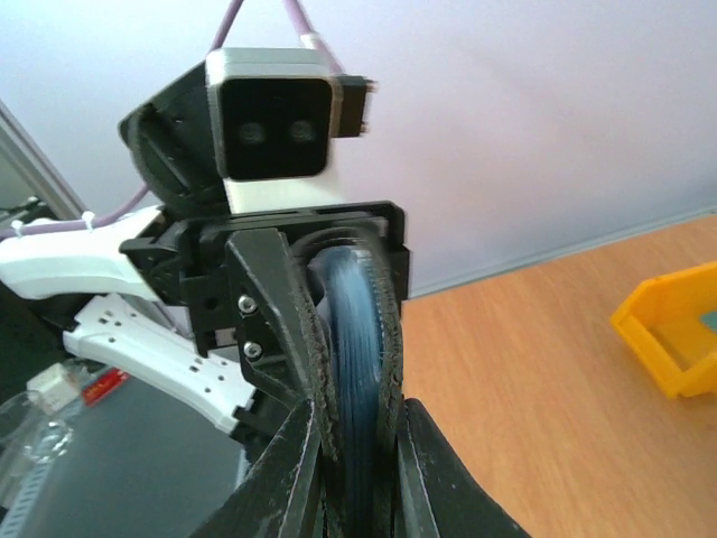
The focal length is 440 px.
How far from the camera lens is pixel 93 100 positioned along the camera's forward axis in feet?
1.933

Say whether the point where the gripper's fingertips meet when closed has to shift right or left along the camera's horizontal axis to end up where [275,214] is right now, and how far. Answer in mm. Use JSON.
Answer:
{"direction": "left", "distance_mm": 35}

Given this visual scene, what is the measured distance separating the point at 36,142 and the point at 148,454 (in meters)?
0.479

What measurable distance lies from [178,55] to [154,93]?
64 millimetres

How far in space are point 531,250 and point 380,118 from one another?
14.28 inches

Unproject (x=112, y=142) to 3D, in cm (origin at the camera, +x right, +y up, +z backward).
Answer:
(-34.8, 17.6, -62.6)

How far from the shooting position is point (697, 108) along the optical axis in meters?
0.641

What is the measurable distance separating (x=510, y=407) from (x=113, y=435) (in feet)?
1.997

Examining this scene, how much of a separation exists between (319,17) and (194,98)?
40.0 centimetres

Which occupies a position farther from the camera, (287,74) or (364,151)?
(364,151)

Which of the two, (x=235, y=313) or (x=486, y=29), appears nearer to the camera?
(x=235, y=313)

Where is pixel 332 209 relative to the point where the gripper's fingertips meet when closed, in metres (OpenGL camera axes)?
(-0.011, 0.059, -0.099)

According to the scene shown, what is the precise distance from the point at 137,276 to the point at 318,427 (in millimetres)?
281

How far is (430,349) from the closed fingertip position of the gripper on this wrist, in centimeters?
56.4

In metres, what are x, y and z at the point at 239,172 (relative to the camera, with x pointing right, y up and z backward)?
(-0.044, 0.036, -0.169)

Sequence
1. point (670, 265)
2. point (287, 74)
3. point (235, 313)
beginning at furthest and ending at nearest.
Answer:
point (670, 265)
point (235, 313)
point (287, 74)

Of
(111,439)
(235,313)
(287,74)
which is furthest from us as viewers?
(111,439)

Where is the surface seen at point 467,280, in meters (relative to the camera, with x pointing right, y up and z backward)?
(0.196, -0.026, -0.768)

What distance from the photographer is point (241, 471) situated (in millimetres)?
580

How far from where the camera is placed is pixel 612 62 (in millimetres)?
596

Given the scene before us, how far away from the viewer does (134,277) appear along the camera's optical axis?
0.314 metres

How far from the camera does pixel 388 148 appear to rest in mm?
653

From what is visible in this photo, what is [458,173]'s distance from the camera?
2.238 ft

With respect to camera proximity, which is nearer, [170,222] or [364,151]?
[170,222]

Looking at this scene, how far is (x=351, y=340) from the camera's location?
89 millimetres

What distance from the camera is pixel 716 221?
654 millimetres

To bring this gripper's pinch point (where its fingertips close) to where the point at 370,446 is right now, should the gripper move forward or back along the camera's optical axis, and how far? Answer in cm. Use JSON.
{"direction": "back", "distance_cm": 2.1}
